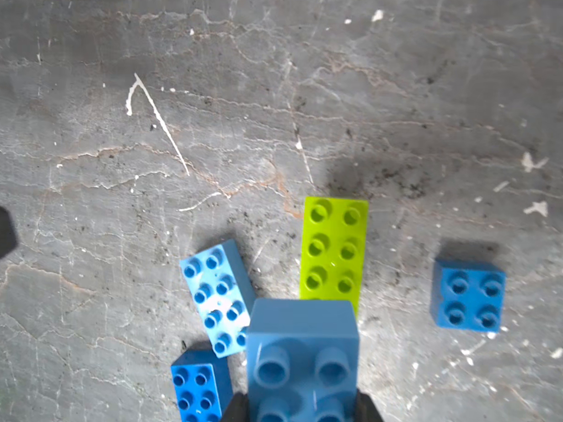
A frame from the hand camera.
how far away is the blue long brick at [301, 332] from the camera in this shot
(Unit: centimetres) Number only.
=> 8.3
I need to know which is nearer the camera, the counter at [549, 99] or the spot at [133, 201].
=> counter at [549, 99]
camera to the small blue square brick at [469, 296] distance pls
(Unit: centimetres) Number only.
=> 15.4
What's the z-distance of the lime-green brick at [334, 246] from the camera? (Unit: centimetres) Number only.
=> 15.2
